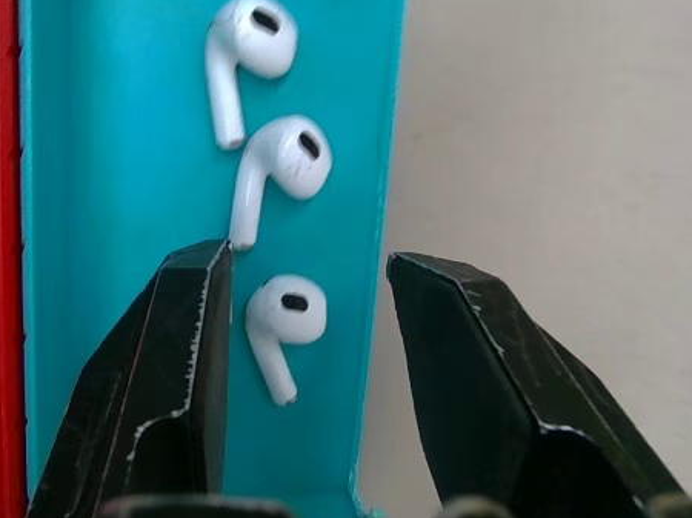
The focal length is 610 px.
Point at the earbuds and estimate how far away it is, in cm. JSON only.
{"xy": [282, 322], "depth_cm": 13.0}
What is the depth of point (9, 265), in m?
0.102
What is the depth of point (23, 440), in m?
0.117
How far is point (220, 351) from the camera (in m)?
0.075
